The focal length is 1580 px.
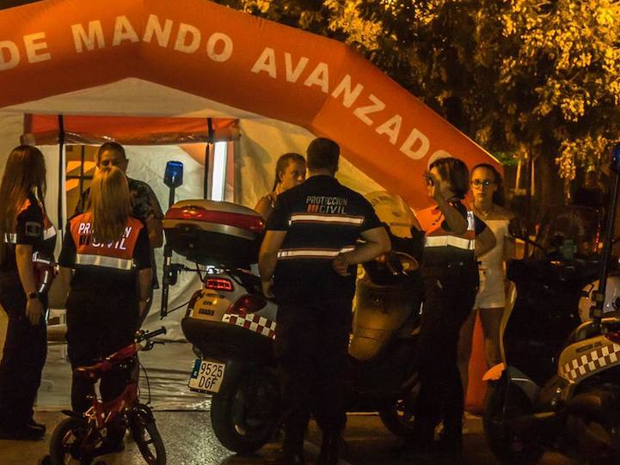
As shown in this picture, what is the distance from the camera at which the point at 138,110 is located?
1292 cm

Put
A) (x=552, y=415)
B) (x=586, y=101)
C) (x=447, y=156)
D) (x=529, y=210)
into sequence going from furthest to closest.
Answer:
1. (x=529, y=210)
2. (x=586, y=101)
3. (x=447, y=156)
4. (x=552, y=415)

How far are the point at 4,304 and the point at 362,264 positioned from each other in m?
2.44

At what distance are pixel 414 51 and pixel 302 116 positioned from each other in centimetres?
1498

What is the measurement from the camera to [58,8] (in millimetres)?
10958

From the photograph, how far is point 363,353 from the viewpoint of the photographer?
10.0 metres

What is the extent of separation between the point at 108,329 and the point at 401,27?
17793 millimetres

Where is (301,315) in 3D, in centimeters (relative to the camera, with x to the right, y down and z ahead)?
(-5, 48, 905)

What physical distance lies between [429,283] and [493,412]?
3.26 feet

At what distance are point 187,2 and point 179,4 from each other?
9 cm

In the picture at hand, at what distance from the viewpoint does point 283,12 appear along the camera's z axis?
3488 cm

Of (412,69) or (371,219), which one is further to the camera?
(412,69)

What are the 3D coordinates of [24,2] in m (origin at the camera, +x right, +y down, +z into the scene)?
(-9.90, -8.00, 54.59)

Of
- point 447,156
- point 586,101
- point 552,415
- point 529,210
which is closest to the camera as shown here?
point 552,415

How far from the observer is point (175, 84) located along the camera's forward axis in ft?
37.5

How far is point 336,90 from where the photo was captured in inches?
447

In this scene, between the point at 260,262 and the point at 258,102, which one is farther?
the point at 258,102

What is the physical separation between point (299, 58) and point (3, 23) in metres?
2.10

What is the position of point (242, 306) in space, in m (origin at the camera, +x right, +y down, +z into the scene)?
(-0.41, 0.44, 9.46)

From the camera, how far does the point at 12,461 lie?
934cm

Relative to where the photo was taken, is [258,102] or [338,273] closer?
[338,273]

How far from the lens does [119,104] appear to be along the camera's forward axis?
12800 millimetres

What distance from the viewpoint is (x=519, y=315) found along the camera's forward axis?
370 inches
